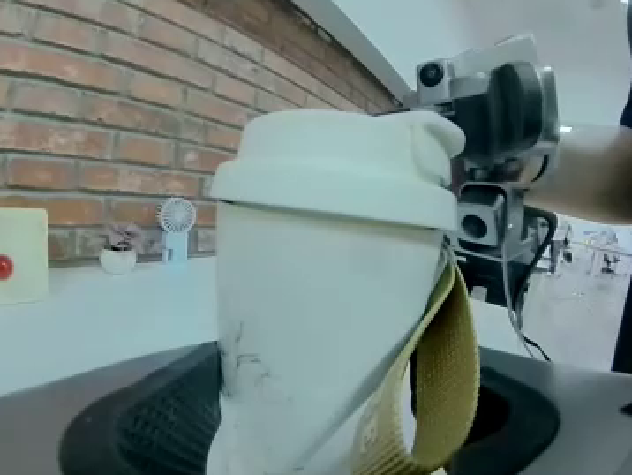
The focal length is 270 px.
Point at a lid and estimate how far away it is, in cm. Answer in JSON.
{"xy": [323, 161], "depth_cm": 6.1}
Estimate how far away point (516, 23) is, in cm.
211.7
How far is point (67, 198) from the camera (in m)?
0.347
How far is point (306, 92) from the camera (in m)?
0.755
